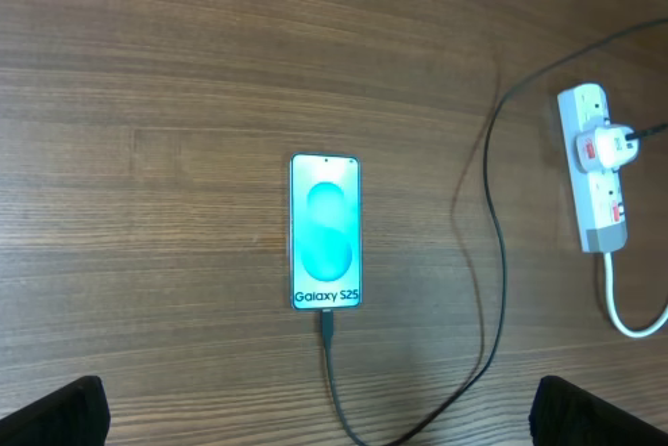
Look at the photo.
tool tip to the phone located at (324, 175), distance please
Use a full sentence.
The distance from the fingertips to the phone is 33.9 cm.
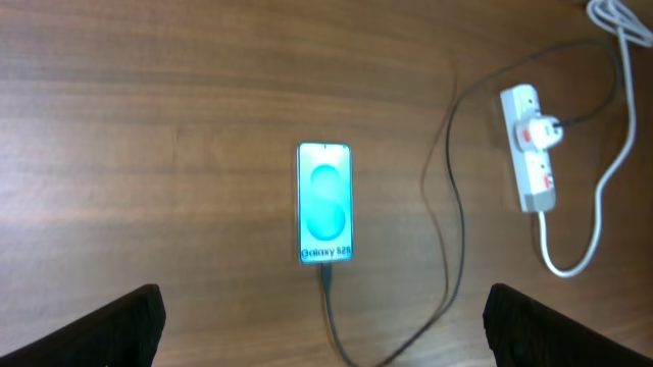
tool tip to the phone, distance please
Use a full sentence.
The distance from the fingertips to the phone is 31.5 cm.
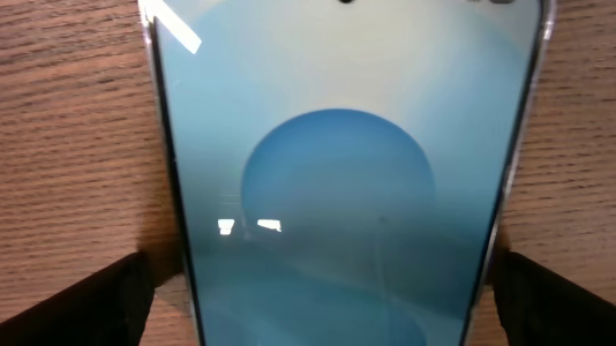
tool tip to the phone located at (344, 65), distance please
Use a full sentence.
The distance from the fingertips to the phone is 5.4 cm.
